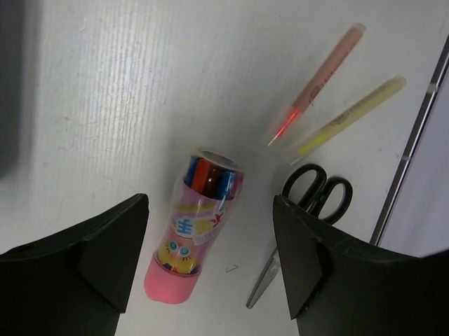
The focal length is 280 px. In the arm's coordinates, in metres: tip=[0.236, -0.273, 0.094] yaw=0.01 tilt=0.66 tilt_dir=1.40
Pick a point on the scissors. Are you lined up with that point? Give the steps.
Scissors: at (316, 192)
Where the gripper would land, going straight down: (203, 180)
Offset right in the picture ≈ 0.102 m
Offset up in the picture ≈ -0.025 m
Picture right, in the arm's axes = (cos(yaw), sin(yaw)) = (cos(0.01), sin(0.01)) = (1.000, 0.010)
Picture up, in the arm's axes = (-sin(yaw), cos(yaw)) = (-0.010, 1.000)
Move = offset right × picture right + offset up × picture up = 0.102 × (1.000, 0.010) + (-0.025) × (-0.010, 1.000) = (0.102, -0.024) m
Target = tip + move = (0.236, -0.273) + (0.102, -0.024) = (0.338, -0.297) m
Length of the move = √(0.102² + (-0.024)²) = 0.105 m
Lined up (within 0.02 m)? 0.105 ≥ 0.02, so no
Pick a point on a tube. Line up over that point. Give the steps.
Tube: at (195, 231)
Where the gripper would land, going straight down: (203, 180)
Offset right in the picture ≈ -0.006 m
Offset up in the picture ≈ -0.038 m
Picture right, in the arm's axes = (cos(yaw), sin(yaw)) = (cos(0.01), sin(0.01)) = (1.000, 0.010)
Picture up, in the arm's axes = (-sin(yaw), cos(yaw)) = (-0.010, 1.000)
Move = offset right × picture right + offset up × picture up = -0.006 × (1.000, 0.010) + (-0.038) × (-0.010, 1.000) = (-0.006, -0.038) m
Target = tip + move = (0.236, -0.273) + (-0.006, -0.038) = (0.230, -0.311) m
Length of the move = √((-0.006)² + (-0.038)²) = 0.038 m
Lined up before moving (within 0.02 m)? 0.038 ≥ 0.02, so no
